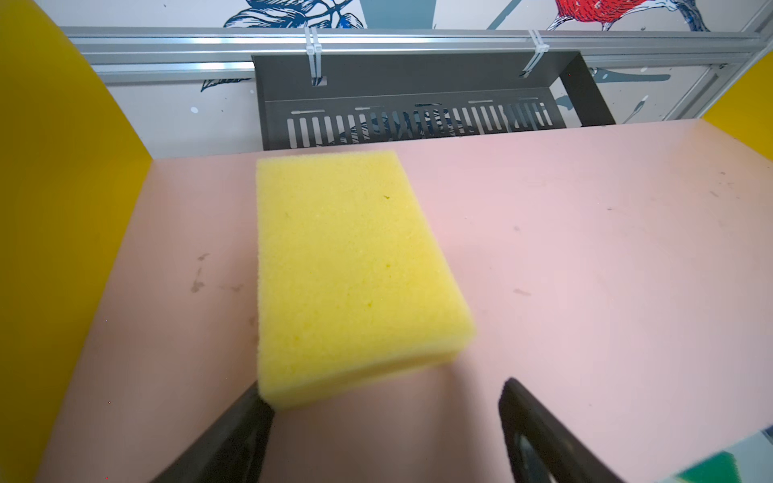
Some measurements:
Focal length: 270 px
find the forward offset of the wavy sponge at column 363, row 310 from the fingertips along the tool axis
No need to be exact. 1 cm.
